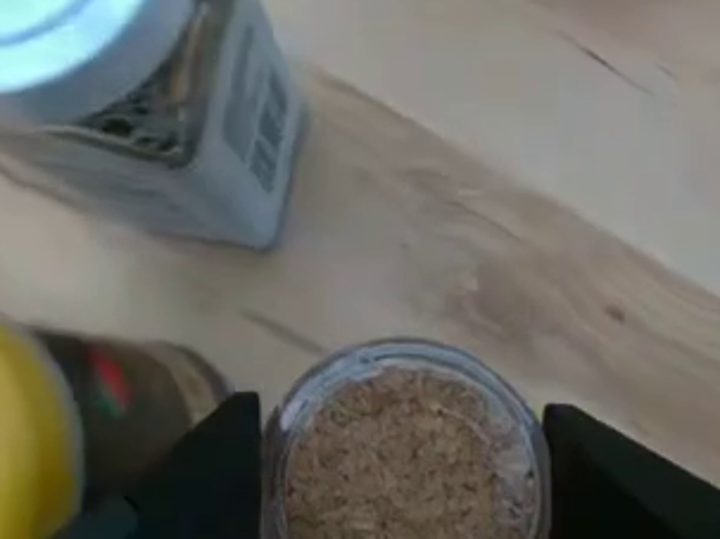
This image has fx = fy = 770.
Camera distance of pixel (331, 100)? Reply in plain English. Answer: 20.8 centimetres or so.
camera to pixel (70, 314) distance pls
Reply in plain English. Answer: Maybe 20.6 centimetres.
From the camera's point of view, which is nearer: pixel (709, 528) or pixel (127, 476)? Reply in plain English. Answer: Pixel (709, 528) is in front.
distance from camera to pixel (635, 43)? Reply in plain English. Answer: It's about 20.2 centimetres away.
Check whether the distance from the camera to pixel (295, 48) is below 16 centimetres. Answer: No.
